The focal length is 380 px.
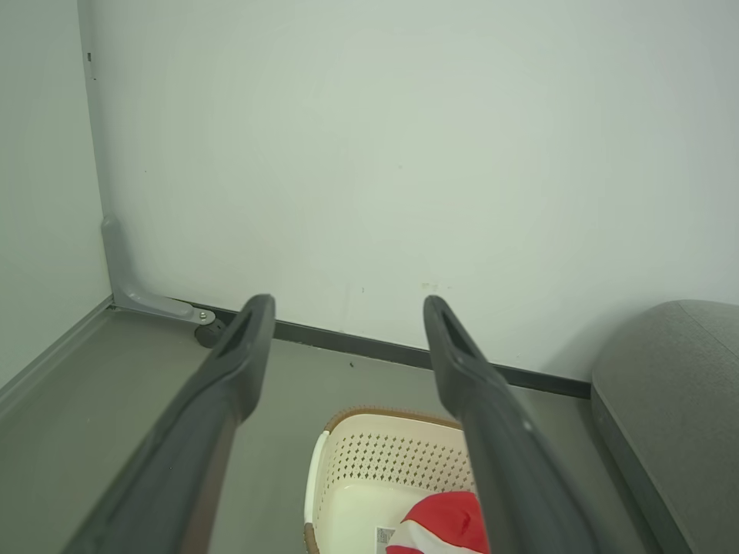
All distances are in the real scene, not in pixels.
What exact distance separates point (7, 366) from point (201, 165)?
433 mm

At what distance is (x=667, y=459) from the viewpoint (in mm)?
556

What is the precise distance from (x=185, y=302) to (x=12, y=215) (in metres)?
0.331

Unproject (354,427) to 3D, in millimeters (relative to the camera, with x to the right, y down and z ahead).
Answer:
(-21, 218, 529)

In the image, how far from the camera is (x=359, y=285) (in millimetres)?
750

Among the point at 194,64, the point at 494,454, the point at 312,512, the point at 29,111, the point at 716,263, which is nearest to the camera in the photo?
the point at 494,454

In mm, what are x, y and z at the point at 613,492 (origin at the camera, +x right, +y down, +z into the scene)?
(440, 388, 663)

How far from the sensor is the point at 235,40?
55.3cm

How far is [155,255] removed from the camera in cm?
73.5

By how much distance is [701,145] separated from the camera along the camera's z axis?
0.597 metres

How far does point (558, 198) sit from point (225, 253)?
2.011ft

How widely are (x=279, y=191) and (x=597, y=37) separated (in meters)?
0.527

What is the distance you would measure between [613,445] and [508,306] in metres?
0.312

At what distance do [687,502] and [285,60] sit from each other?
860 millimetres

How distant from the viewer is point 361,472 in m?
0.572

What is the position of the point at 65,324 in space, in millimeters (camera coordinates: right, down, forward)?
(-532, 82, 606)

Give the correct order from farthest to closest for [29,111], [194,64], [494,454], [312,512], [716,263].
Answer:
[716,263] → [194,64] → [29,111] → [312,512] → [494,454]

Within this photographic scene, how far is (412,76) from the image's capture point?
57.2 cm

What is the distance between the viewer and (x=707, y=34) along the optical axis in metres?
0.528

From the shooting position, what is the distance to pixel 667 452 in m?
0.561

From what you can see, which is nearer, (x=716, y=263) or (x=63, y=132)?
(x=63, y=132)

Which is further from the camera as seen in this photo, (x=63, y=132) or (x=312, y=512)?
(x=63, y=132)
